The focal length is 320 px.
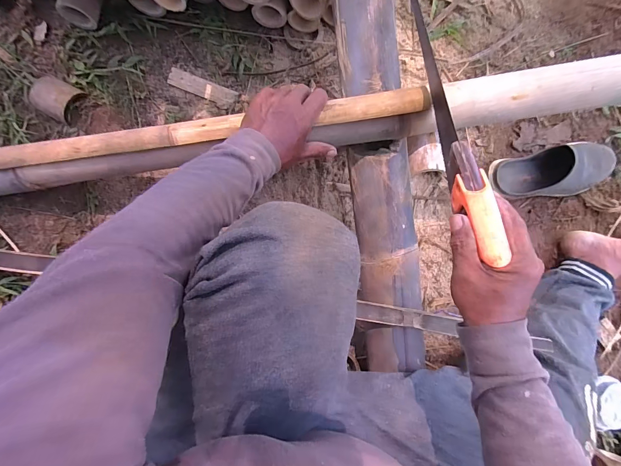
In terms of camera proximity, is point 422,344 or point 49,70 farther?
point 49,70

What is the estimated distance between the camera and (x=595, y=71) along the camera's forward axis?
421 mm

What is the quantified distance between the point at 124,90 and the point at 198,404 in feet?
1.984

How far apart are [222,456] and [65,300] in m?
0.133

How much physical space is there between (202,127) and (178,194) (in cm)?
20.9

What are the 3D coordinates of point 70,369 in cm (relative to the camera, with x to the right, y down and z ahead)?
(-11.1, 6.3, 15.0)

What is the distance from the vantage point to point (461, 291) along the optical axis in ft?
1.054

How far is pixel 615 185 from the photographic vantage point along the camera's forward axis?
2.429 ft

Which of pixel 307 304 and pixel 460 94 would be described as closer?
pixel 307 304

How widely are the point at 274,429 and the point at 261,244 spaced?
0.535 ft

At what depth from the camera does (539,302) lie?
616 millimetres

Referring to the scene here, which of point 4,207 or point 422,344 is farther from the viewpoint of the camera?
point 4,207

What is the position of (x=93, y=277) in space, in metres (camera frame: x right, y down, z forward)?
(-0.133, 0.027, 0.199)

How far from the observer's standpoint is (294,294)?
242 mm

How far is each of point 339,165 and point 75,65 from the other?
54.1 centimetres

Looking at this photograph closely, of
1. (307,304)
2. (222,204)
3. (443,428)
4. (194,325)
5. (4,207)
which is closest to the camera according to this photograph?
(307,304)

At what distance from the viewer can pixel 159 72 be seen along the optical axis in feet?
2.110

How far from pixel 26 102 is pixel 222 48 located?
15.07 inches

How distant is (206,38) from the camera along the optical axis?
0.663 meters

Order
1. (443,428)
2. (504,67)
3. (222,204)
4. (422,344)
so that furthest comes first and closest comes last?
(504,67)
(422,344)
(443,428)
(222,204)

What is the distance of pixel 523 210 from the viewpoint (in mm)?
713

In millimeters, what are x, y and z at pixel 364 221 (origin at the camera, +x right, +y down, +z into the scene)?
(85, -19, 516)

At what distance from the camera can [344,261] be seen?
26.3 centimetres
